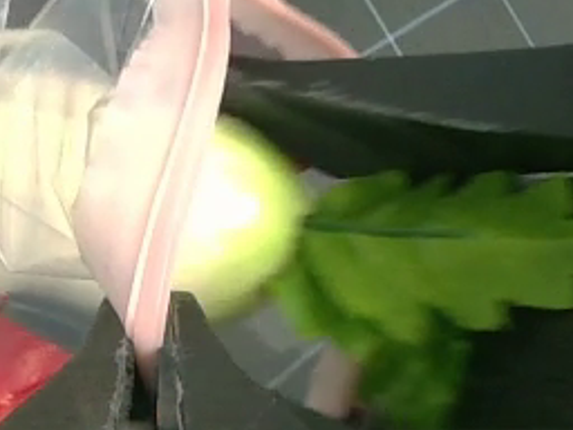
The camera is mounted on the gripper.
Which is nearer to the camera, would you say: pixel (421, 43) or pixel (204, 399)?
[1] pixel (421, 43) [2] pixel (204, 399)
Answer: [2]
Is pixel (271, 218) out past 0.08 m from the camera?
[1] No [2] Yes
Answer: [2]
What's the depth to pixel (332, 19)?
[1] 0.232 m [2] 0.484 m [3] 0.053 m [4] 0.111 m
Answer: [2]
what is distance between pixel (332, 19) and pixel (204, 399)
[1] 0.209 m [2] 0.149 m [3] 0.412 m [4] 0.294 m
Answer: [3]
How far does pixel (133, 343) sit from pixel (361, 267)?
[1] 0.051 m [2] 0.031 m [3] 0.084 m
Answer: [3]
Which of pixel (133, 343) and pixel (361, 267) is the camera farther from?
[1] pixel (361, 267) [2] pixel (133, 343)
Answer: [1]
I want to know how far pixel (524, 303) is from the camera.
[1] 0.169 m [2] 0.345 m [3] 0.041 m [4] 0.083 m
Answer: [1]
